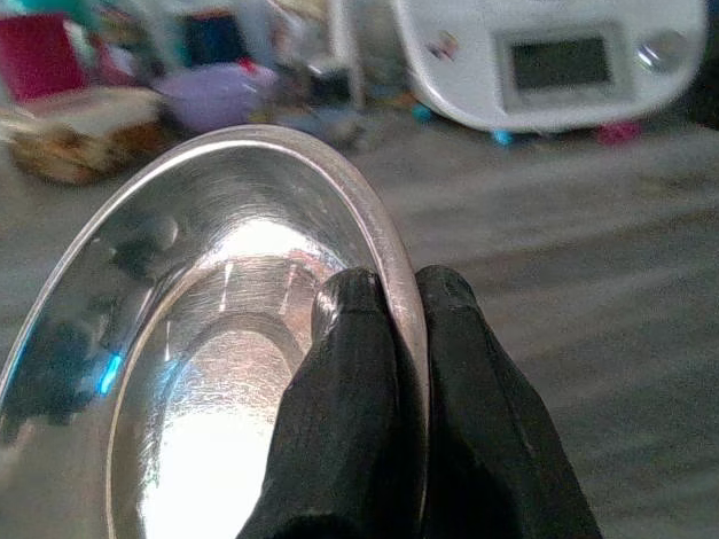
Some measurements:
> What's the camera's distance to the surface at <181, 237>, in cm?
Approximately 16.4cm.
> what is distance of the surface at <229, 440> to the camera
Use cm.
Approximately 13.3cm.
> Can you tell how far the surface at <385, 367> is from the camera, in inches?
Approximately 2.6in.
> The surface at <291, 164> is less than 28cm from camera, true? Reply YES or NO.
YES.
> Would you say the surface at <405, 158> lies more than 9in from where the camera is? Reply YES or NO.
YES.
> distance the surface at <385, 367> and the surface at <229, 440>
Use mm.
Approximately 86mm.
